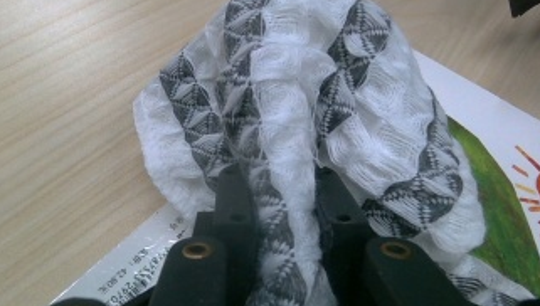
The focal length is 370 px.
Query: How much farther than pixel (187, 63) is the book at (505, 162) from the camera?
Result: 4.5 cm
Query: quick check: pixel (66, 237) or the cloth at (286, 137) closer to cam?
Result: the cloth at (286, 137)
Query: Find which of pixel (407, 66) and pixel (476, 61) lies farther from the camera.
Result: pixel (476, 61)
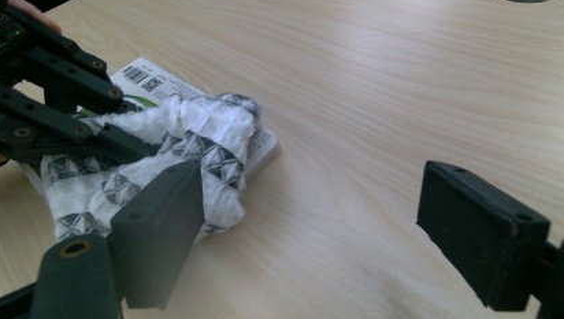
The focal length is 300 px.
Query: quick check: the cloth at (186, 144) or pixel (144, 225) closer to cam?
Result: pixel (144, 225)
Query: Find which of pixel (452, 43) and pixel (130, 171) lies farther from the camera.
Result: pixel (452, 43)
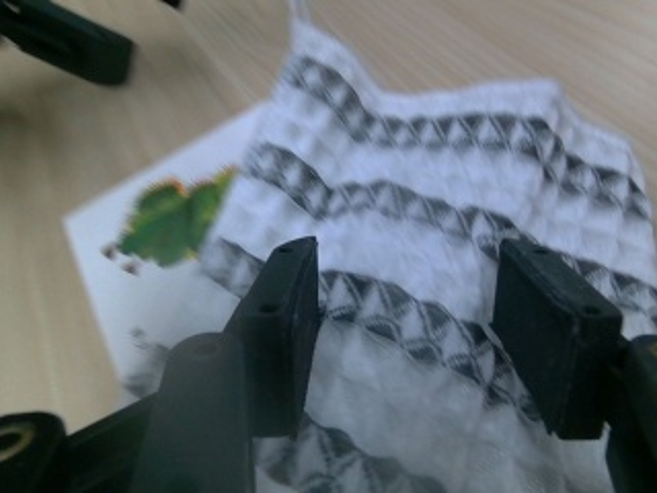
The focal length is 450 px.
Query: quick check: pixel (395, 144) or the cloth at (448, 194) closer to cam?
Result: the cloth at (448, 194)
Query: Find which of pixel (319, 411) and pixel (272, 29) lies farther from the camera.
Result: pixel (272, 29)
